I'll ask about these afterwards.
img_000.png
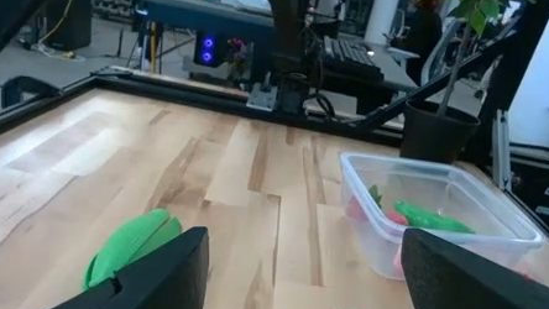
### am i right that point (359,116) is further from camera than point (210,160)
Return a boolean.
True

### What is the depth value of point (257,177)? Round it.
53 cm

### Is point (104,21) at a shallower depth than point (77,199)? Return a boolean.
False

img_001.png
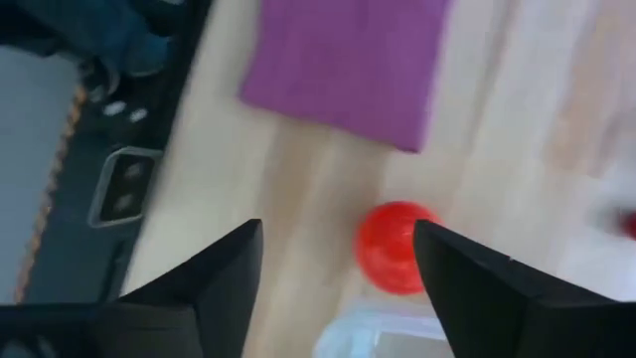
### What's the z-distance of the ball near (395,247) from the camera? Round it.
18 cm

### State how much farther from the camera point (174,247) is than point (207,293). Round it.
16 cm

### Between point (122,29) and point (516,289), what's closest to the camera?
Point (516,289)

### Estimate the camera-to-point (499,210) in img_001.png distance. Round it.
22 cm

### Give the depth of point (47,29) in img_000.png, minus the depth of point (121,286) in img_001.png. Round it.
334 cm

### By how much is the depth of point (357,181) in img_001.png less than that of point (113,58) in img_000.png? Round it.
346 cm

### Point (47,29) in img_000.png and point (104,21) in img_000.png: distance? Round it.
109 cm

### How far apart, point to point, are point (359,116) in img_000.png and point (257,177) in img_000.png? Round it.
36 cm

